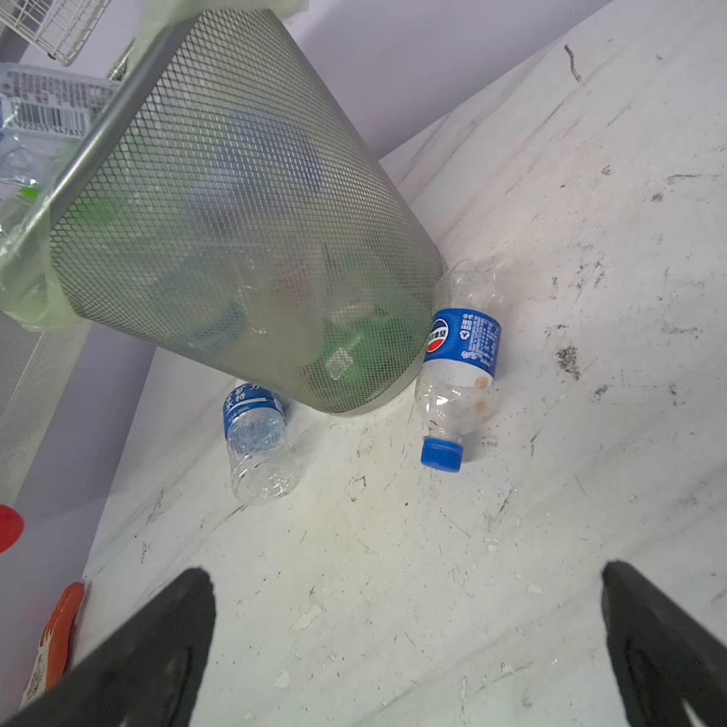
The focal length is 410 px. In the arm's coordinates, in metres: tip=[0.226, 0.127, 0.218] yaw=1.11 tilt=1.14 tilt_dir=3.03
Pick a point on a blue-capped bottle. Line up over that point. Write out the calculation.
Blue-capped bottle: at (454, 382)
Spot straight below the gripper: (614, 606)
Error right in the picture ≈ -0.062 m
Error up in the picture ≈ 0.132 m
Picture right, in the arm's axes = (cos(yaw), sin(yaw)) = (cos(1.11), sin(1.11)) = (0.445, 0.896)
Picture up, in the arm's axes = (-sin(yaw), cos(yaw)) = (-0.896, 0.445)
Move = error right × picture right + error up × picture up = -0.062 × (0.445, 0.896) + 0.132 × (-0.896, 0.445) = (-0.146, 0.003) m
Goal = tip + move = (0.226, 0.127) + (-0.146, 0.003) = (0.080, 0.130) m
Distance to move = √((-0.146)² + 0.003²) = 0.146 m
Already lined up (within 0.02 m)? 0.146 ≥ 0.02, so no
